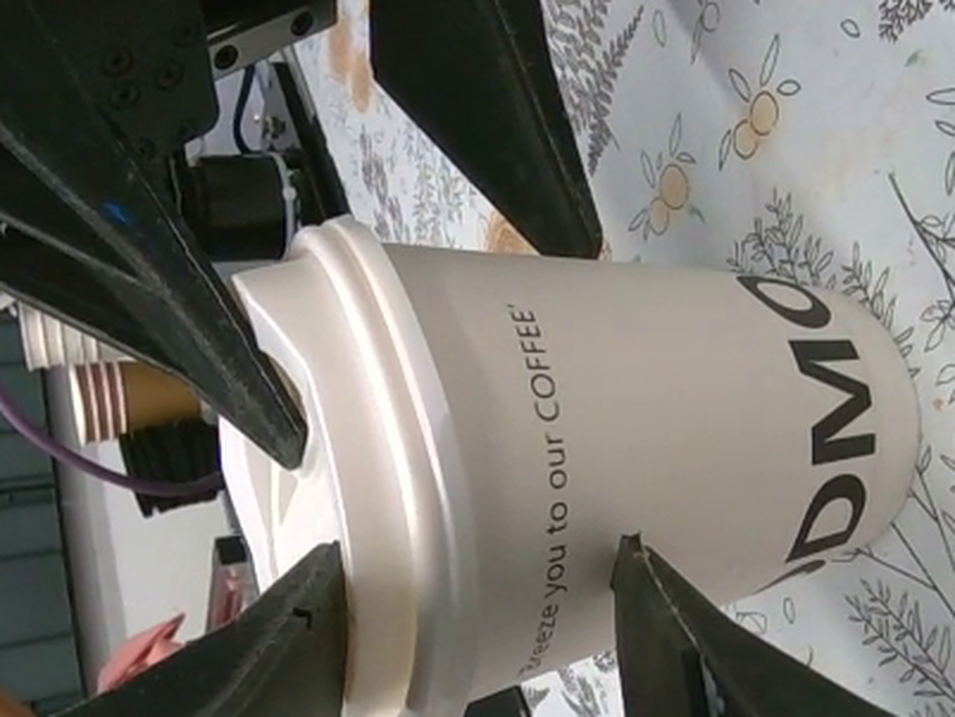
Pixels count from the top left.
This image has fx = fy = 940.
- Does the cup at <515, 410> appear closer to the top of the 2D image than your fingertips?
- Yes.
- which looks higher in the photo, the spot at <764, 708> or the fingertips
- The fingertips are higher in the photo.
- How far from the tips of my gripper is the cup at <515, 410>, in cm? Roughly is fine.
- My estimate: 3 cm.
